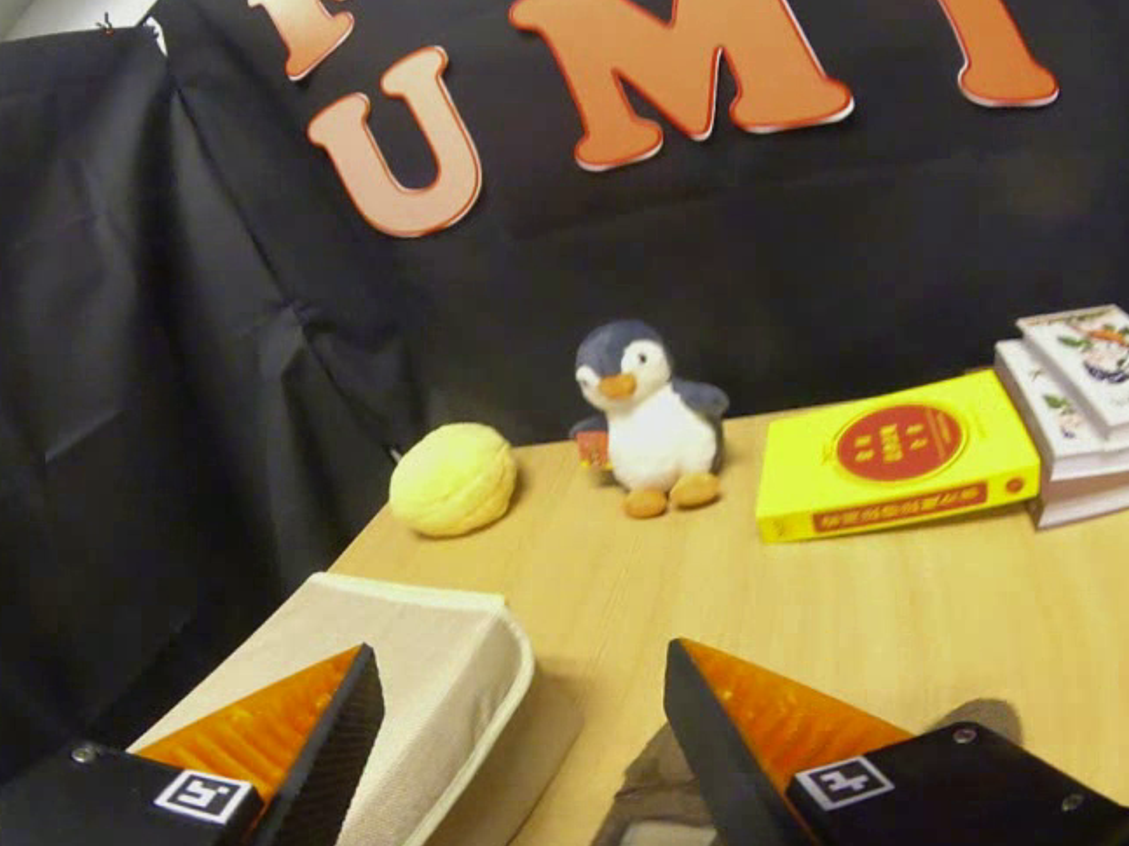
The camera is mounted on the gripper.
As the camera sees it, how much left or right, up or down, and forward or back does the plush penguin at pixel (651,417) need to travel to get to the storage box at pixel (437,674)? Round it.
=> 0.18 m left, 0.16 m down, 0.31 m back
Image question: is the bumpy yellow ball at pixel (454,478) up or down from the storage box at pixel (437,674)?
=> up
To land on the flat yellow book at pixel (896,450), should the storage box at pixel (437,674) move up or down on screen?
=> up
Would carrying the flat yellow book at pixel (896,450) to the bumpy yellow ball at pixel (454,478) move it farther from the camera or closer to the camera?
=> farther
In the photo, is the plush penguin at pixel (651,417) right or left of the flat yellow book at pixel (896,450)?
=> left
